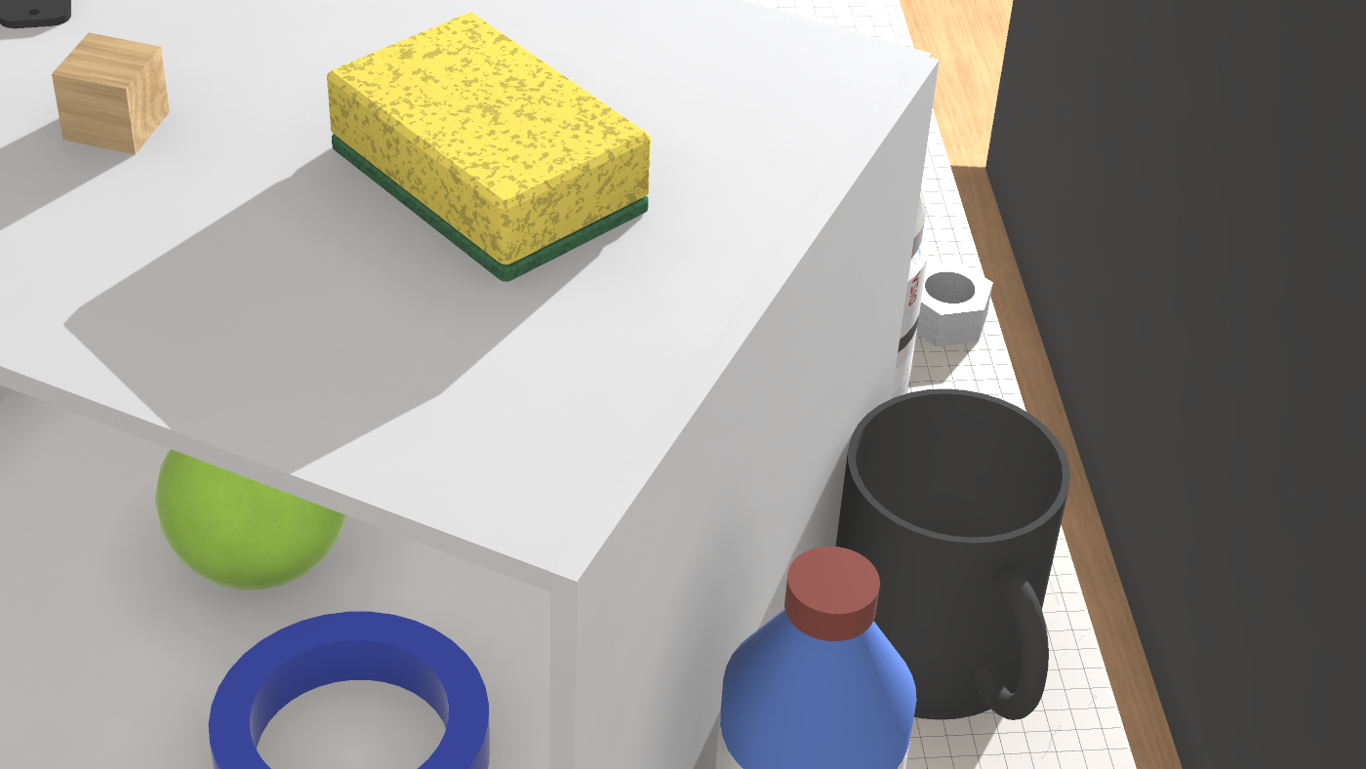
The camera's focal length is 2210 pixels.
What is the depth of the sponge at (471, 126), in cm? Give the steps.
Physical size ≈ 10.2 cm
Endpoints: (376, 51), (605, 231)
Apparent size = √((605 - 376)² + (231 - 51)²) = 291 px
Distance from the camera = focal length · physical size / apparent size = 2210 · 10.2 / 291 = 77.5 cm
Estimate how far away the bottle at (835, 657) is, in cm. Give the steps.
Physical size ≈ 5.7 cm
Endpoints: (731, 657), (901, 657)
Apparent size = 901 - 731 = 170 px
Distance from the camera = focal length · physical size / apparent size = 2210 · 5.7 / 170 = 74.1 cm
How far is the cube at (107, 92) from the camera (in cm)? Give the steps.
Physical size ≈ 4.0 cm
Endpoints: (53, 82), (168, 104)
Apparent size = √((168 - 53)² + (104 - 82)²) = 117 px
Distance from the camera = focal length · physical size / apparent size = 2210 · 4.0 / 117 = 75.6 cm
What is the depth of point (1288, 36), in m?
1.463
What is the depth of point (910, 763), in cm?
88.5
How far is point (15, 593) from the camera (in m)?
0.921
